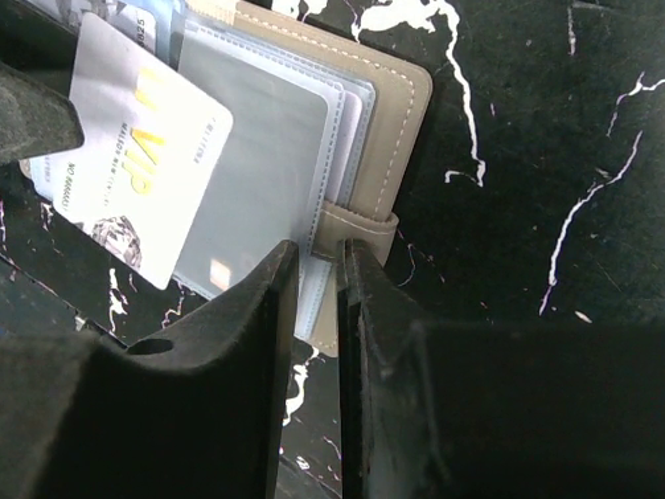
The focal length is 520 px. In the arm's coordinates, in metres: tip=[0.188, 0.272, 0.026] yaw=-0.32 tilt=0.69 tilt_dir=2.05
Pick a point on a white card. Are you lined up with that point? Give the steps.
White card: at (134, 184)
Going straight down, the gripper lands at: (318, 246)
Error right in the picture ≈ -0.068 m
Error up in the picture ≈ 0.006 m
Picture right, in the arm's axes = (cos(yaw), sin(yaw)) = (cos(-0.32), sin(-0.32)) = (0.949, -0.315)
Picture up, in the arm's axes = (-sin(yaw), cos(yaw)) = (0.315, 0.949)
Move = error right × picture right + error up × picture up = -0.068 × (0.949, -0.315) + 0.006 × (0.315, 0.949) = (-0.063, 0.027) m
Target = tip + move = (0.188, 0.272) + (-0.063, 0.027) = (0.125, 0.299) m
Length of the move = √((-0.063)² + 0.027²) = 0.069 m
Lined up (within 0.02 m)? 0.069 ≥ 0.02, so no
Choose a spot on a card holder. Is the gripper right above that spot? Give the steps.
Card holder: at (401, 82)
Going straight down, the gripper lands at: (318, 246)
Error right in the picture ≈ 0.020 m
Error up in the picture ≈ 0.048 m
Picture right, in the arm's axes = (cos(yaw), sin(yaw)) = (cos(-0.32), sin(-0.32)) = (0.949, -0.315)
Picture up, in the arm's axes = (-sin(yaw), cos(yaw)) = (0.315, 0.949)
Move = error right × picture right + error up × picture up = 0.020 × (0.949, -0.315) + 0.048 × (0.315, 0.949) = (0.034, 0.039) m
Target = tip + move = (0.188, 0.272) + (0.034, 0.039) = (0.222, 0.311) m
Length of the move = √(0.034² + 0.039²) = 0.052 m
Lined up (within 0.02 m)? 0.052 ≥ 0.02, so no
